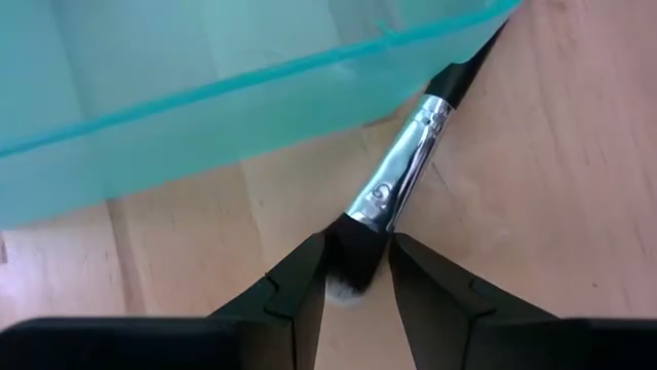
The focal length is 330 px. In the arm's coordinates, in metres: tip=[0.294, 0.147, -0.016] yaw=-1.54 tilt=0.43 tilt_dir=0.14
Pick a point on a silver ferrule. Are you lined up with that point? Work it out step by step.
Silver ferrule: at (377, 206)
Going straight down, the gripper lands at: (362, 246)
Error right in the picture ≈ 0.004 m
Error up in the picture ≈ 0.013 m
Picture right, in the arm's axes = (cos(yaw), sin(yaw)) = (cos(-1.54), sin(-1.54)) = (0.031, -1.000)
Picture up, in the arm's axes = (-sin(yaw), cos(yaw)) = (1.000, 0.031)
Move = error right × picture right + error up × picture up = 0.004 × (0.031, -1.000) + 0.013 × (1.000, 0.031) = (0.013, -0.004) m
New position = tip + move = (0.294, 0.147) + (0.013, -0.004) = (0.307, 0.143) m
Length of the move = √(0.013² + (-0.004)²) = 0.014 m
Lined up (within 0.02 m)? 0.014 < 0.02, so yes
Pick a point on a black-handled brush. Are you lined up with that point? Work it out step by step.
Black-handled brush: at (356, 235)
Going straight down, the gripper lands at: (362, 246)
Error right in the picture ≈ -0.002 m
Error up in the picture ≈ 0.004 m
Picture right, in the arm's axes = (cos(yaw), sin(yaw)) = (cos(-1.54), sin(-1.54)) = (0.031, -1.000)
Picture up, in the arm's axes = (-sin(yaw), cos(yaw)) = (1.000, 0.031)
Move = error right × picture right + error up × picture up = -0.002 × (0.031, -1.000) + 0.004 × (1.000, 0.031) = (0.004, 0.002) m
New position = tip + move = (0.294, 0.147) + (0.004, 0.002) = (0.298, 0.149) m
Length of the move = √(0.004² + 0.002²) = 0.004 m
Lined up (within 0.02 m)? 0.004 < 0.02, so yes
